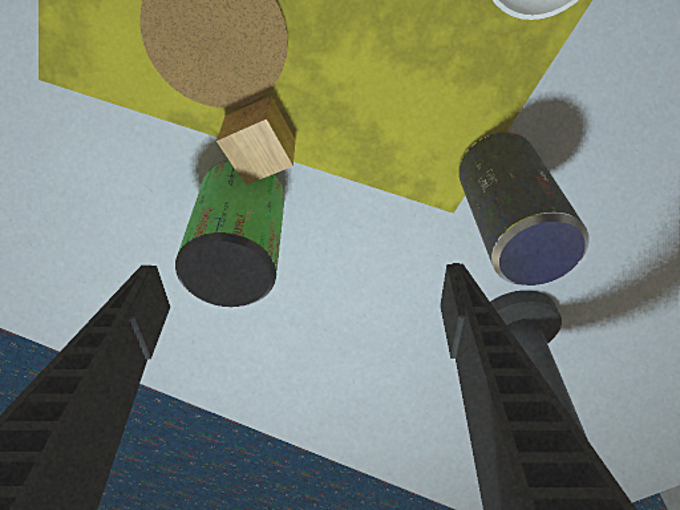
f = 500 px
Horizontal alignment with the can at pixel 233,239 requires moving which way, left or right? left
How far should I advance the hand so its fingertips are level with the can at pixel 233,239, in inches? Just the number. 6.5
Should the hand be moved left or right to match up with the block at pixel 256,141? left
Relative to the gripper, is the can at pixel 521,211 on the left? no
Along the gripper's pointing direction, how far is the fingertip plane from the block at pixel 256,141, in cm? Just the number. 23.0
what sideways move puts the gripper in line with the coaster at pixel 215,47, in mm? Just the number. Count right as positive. -82
